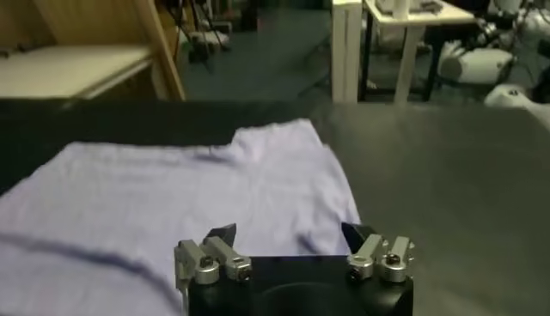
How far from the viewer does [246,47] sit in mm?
3994

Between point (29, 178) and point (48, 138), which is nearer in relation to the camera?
point (29, 178)

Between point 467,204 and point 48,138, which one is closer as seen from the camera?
point 467,204

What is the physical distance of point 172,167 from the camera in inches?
19.15

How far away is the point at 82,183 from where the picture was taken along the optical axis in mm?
470

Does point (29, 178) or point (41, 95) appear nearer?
point (29, 178)

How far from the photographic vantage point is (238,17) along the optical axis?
5129 millimetres

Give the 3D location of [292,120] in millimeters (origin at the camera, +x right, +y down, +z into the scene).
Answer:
(33, -85, 577)

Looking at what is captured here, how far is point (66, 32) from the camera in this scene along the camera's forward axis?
4.927 feet

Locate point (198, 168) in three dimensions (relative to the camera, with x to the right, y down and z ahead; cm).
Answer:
(-13.0, 1.1, 47.5)

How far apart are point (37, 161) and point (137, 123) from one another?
197 millimetres

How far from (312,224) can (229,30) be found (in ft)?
16.535

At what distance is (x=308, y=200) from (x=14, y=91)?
3.508 feet

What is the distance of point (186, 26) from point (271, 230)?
455.7 cm

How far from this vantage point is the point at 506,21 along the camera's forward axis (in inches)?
46.58

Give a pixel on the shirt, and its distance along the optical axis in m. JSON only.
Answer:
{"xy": [216, 184], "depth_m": 0.441}

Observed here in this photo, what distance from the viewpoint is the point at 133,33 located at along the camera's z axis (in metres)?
1.499

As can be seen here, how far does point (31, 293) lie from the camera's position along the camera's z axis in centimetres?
31.6
